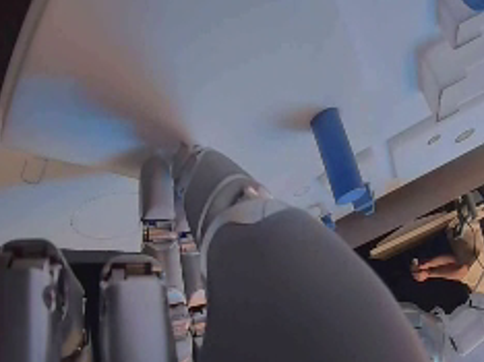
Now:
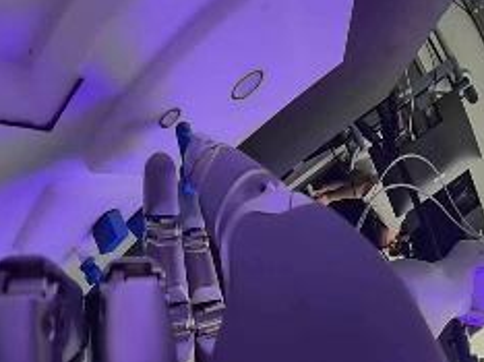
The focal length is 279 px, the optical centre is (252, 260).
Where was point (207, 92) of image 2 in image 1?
[451, 131]
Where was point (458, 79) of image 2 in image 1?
out of view
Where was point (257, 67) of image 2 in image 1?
[472, 126]
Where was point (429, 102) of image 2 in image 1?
out of view
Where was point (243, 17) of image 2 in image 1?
out of view
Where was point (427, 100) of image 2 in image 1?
out of view
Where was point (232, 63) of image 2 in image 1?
[468, 120]
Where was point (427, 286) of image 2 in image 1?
out of view
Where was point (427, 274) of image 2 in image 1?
out of view
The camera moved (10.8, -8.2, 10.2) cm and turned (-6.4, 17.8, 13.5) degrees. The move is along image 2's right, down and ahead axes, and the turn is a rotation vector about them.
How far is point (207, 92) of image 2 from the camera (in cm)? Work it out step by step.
Match in image 1: (451, 131)
Lens distortion: too large to triangulate
Depth: about 13.5 cm
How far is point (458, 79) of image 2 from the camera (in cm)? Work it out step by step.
Match in image 1: out of view, so can't triangulate
Depth: about 110.2 cm
